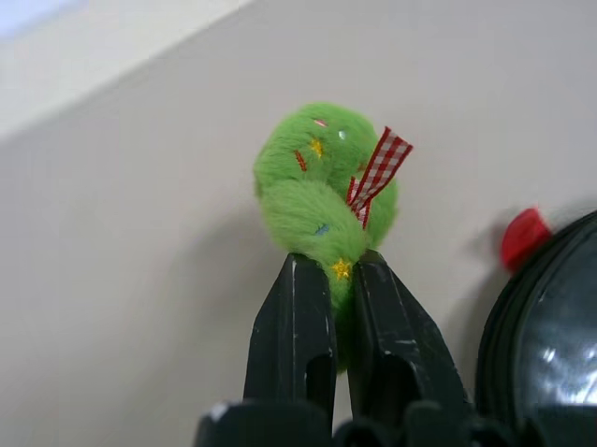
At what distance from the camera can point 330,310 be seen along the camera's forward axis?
69mm

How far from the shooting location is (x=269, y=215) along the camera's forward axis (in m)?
0.095

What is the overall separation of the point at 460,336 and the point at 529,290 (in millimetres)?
31

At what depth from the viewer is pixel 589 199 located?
0.161 m

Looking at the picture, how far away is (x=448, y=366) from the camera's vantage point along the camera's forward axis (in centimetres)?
6.3

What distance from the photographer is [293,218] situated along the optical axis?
0.090 metres

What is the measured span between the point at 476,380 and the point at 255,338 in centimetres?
10.4

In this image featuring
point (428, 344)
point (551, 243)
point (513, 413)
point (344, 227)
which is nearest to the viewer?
point (428, 344)

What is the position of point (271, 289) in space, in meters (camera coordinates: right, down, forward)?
(-0.006, 0.014, 0.080)

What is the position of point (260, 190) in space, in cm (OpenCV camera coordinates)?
(-1.1, -0.9, 10.3)

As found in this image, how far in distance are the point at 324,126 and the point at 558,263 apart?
0.349ft

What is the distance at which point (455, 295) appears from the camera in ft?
0.503

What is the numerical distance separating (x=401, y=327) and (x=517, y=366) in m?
0.084

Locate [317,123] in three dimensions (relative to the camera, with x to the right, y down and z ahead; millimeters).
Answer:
(6, -30, 111)

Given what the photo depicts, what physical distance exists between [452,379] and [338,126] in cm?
7.7

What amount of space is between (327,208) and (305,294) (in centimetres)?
2.8

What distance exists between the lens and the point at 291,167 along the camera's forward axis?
0.104m

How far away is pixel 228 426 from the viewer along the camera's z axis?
4.9 centimetres

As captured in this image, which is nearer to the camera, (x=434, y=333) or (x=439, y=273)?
(x=434, y=333)

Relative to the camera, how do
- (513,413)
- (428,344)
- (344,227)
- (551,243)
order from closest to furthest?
(428,344)
(344,227)
(513,413)
(551,243)

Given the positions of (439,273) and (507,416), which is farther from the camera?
(439,273)

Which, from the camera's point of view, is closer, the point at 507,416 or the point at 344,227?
the point at 344,227

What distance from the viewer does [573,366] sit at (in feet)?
0.420
